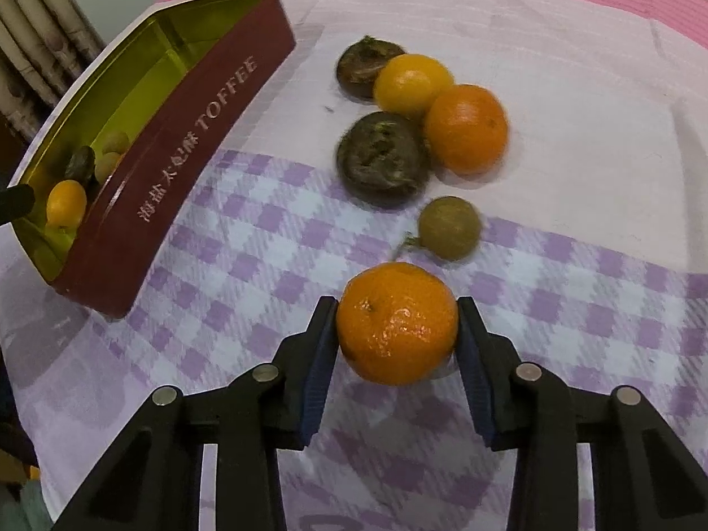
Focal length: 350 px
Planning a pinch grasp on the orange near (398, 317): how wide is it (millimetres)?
In reality, the orange near (398, 317) is 36 mm wide.

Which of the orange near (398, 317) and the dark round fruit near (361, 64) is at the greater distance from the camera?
Of the orange near (398, 317) and the dark round fruit near (361, 64), the more distant from the viewpoint is the dark round fruit.

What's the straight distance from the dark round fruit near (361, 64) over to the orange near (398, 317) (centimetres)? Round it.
The Euclidean distance from the dark round fruit near (361, 64) to the orange near (398, 317) measures 14 cm.

